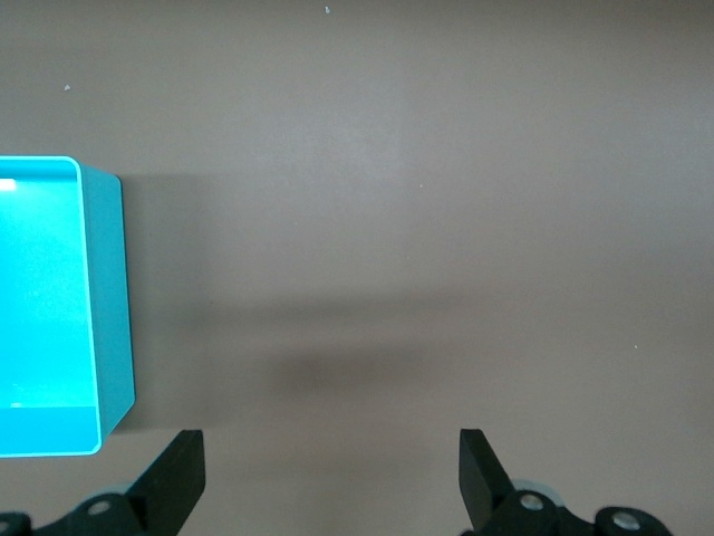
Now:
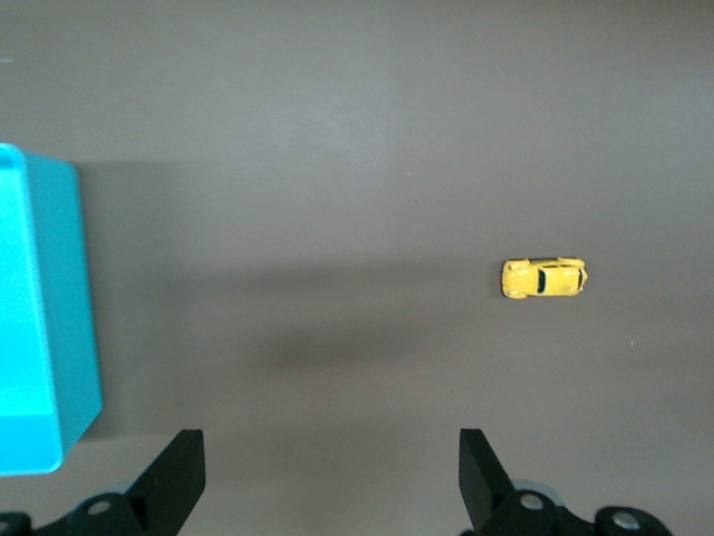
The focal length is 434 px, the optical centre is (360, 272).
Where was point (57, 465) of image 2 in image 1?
[97, 448]
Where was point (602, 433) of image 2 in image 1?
[613, 441]
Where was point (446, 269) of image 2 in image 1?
[459, 277]
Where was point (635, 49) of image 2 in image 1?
[635, 73]
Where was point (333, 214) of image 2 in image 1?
[352, 225]
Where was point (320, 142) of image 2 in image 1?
[342, 158]
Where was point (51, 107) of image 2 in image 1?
[103, 127]
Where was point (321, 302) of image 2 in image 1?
[340, 306]
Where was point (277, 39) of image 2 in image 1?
[304, 66]
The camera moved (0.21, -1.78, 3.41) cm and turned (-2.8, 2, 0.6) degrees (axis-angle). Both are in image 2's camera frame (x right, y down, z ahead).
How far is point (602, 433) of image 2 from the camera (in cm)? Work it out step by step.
Match in image 1: (613, 441)
Lens distortion: small
With the camera's turn undone = (613, 441) rotated by (2.8, -2, -0.6) degrees = (591, 412)
Shift in y = 412 - 433 = -21 px
Pixels from centre = 412 - 272 = 140 px
Depth = (focal length * move down - pixels from centre * move ahead) / shift = (434 * (-1.78) - 140 * 3.41) / (-21) = (-772.52 - 477.4) / (-21) = -1249.92 / (-21) = 59.5 cm
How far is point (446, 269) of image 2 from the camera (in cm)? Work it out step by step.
Match in image 1: (459, 277)
Lens distortion: small
With the camera's turn undone = (459, 277) rotated by (2.8, -2, -0.6) degrees = (443, 255)
Shift in y = 255 - 269 = -14 px
Pixels from centre = 255 - 272 = -17 px
Depth = (focal length * move down - pixels from centre * move ahead) / shift = (434 * (-1.78) - (-17) * 3.41) / (-14) = (-772.52 - (-57.97)) / (-14) = -714.55 / (-14) = 51.0 cm
